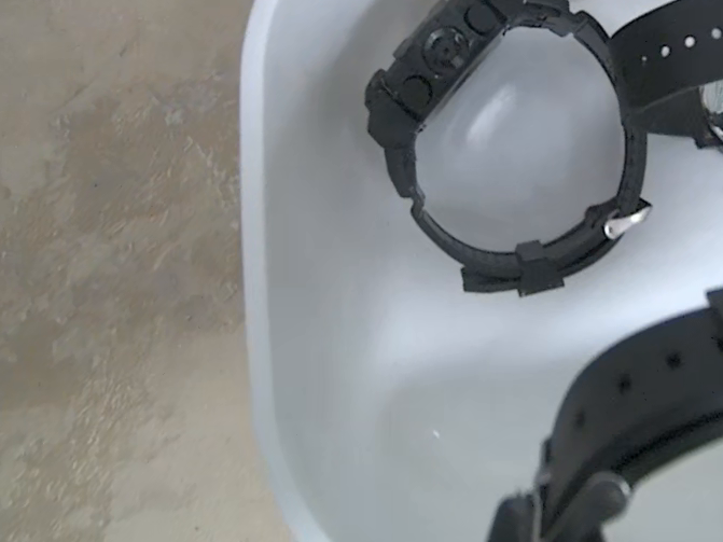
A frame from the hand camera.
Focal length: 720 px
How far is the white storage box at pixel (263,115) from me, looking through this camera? Estimated at 175 millimeters.
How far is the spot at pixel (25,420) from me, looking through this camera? Estimated at 266 millimeters.
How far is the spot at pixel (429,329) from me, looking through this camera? Estimated at 224 millimeters.
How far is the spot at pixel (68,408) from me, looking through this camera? Estimated at 262 millimeters.
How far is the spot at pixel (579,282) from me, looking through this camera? Estimated at 210 millimeters.
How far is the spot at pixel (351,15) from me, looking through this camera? Estimated at 193 millimeters.
